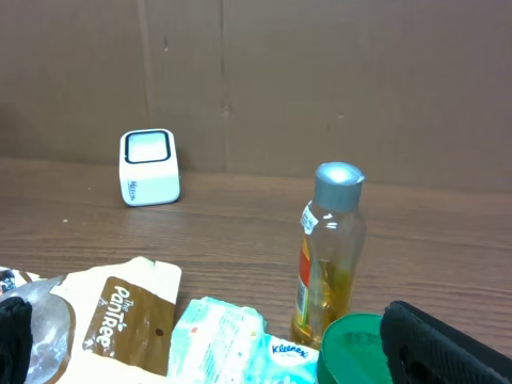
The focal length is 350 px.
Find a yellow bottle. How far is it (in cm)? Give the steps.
Location: (332, 222)
Opposite edges: (300, 252), (358, 258)
Size in the image = sqrt((358 - 300)^2 + (258 - 252)^2) = 58 px
Actual size: about 4.0 cm
Depth = focal length * actual size / size in the image = 350 * 4.0 / 58 = 24.1 cm
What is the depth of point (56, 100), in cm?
69.6
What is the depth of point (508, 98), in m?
0.49
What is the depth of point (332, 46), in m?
0.52
